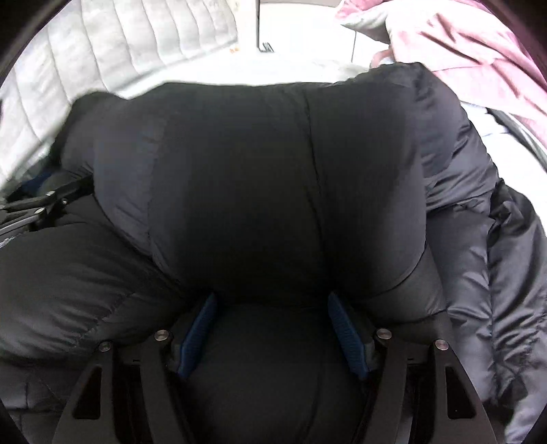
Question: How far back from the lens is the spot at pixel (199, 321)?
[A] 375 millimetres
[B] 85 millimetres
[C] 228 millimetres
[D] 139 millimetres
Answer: [B]

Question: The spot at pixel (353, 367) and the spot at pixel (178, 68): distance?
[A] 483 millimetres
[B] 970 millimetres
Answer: [B]

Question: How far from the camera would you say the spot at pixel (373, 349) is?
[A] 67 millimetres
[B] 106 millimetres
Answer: [A]

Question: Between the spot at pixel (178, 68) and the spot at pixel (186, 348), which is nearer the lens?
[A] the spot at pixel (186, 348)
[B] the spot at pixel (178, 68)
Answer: [A]

